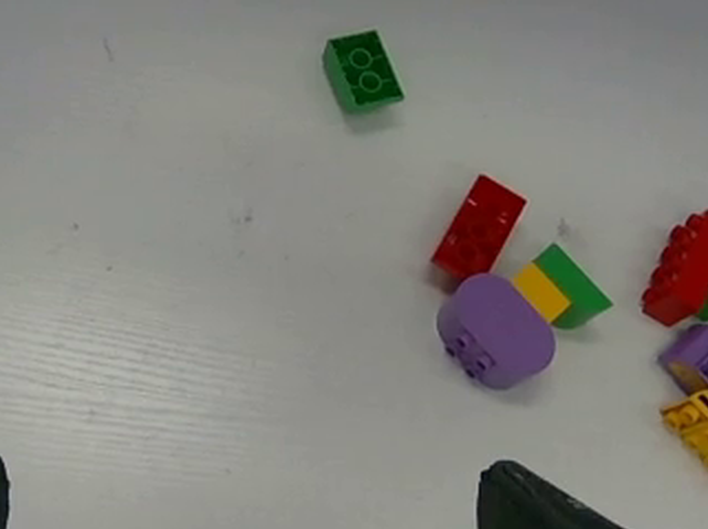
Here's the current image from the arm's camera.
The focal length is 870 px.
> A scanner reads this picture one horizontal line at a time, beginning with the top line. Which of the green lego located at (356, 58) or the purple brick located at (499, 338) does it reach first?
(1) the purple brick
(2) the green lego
2
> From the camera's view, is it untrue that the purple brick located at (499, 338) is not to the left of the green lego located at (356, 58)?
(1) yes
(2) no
2
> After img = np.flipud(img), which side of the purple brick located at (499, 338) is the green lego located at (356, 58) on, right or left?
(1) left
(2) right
1
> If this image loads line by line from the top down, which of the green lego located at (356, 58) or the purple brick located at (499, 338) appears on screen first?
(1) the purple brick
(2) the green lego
2
